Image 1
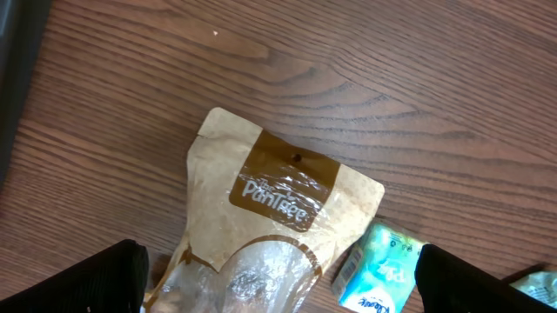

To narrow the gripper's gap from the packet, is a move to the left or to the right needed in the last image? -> Right.
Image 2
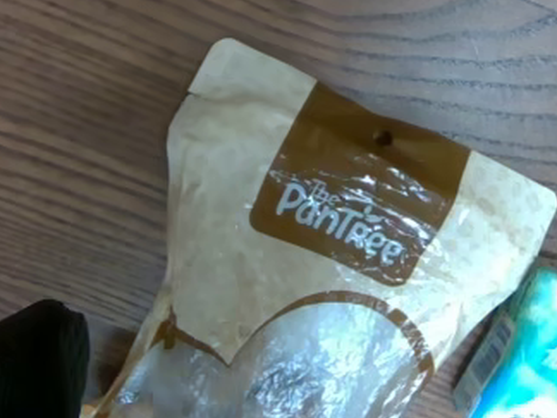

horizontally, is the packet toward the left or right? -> Right.
